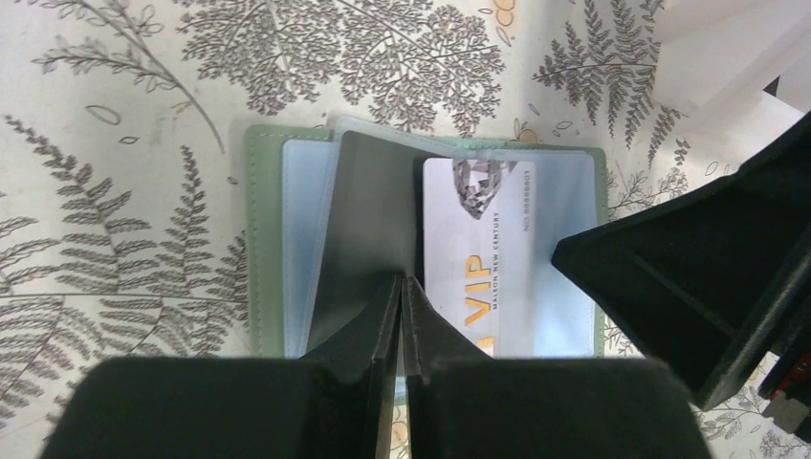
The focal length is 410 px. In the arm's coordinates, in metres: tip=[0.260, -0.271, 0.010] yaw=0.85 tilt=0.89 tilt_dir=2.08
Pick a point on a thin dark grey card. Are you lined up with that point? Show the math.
Thin dark grey card: at (368, 220)
Spot straight below the gripper: (392, 281)
Offset right in the image ~ -0.011 m
Offset up in the image ~ 0.023 m
Image right, in the arm's axes = (cos(yaw), sin(yaw)) = (cos(0.85), sin(0.85)) = (0.660, 0.751)
Image up, in the arm's axes = (-sin(yaw), cos(yaw)) = (-0.751, 0.660)
Move = offset right * image right + offset up * image up = -0.011 * (0.660, 0.751) + 0.023 * (-0.751, 0.660) = (-0.025, 0.007) m
New position = tip + move = (0.260, -0.271) + (-0.025, 0.007) = (0.235, -0.264) m
Distance to move = sqrt((-0.025)**2 + 0.007**2) = 0.026 m
Lined up (within 0.02 m)? 0.026 >= 0.02, so no
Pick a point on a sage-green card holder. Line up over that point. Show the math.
Sage-green card holder: at (256, 239)
Spot straight below the gripper: (392, 281)
Offset right in the image ~ -0.049 m
Offset up in the image ~ 0.018 m
Image right, in the arm's axes = (cos(yaw), sin(yaw)) = (cos(0.85), sin(0.85)) = (0.660, 0.751)
Image up, in the arm's axes = (-sin(yaw), cos(yaw)) = (-0.751, 0.660)
Move = offset right * image right + offset up * image up = -0.049 * (0.660, 0.751) + 0.018 * (-0.751, 0.660) = (-0.046, -0.025) m
New position = tip + move = (0.260, -0.271) + (-0.046, -0.025) = (0.214, -0.296) m
Distance to move = sqrt((-0.046)**2 + (-0.025)**2) = 0.052 m
Lined up already (within 0.02 m)? 0.052 >= 0.02, so no
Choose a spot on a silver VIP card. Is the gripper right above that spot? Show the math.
Silver VIP card: at (478, 239)
Spot straight below the gripper: (392, 281)
Offset right in the image ~ 0.032 m
Offset up in the image ~ 0.016 m
Image right, in the arm's axes = (cos(yaw), sin(yaw)) = (cos(0.85), sin(0.85)) = (0.660, 0.751)
Image up, in the arm's axes = (-sin(yaw), cos(yaw)) = (-0.751, 0.660)
Move = offset right * image right + offset up * image up = 0.032 * (0.660, 0.751) + 0.016 * (-0.751, 0.660) = (0.009, 0.035) m
New position = tip + move = (0.260, -0.271) + (0.009, 0.035) = (0.269, -0.236) m
Distance to move = sqrt(0.009**2 + 0.035**2) = 0.036 m
Lined up (within 0.02 m)? 0.036 >= 0.02, so no
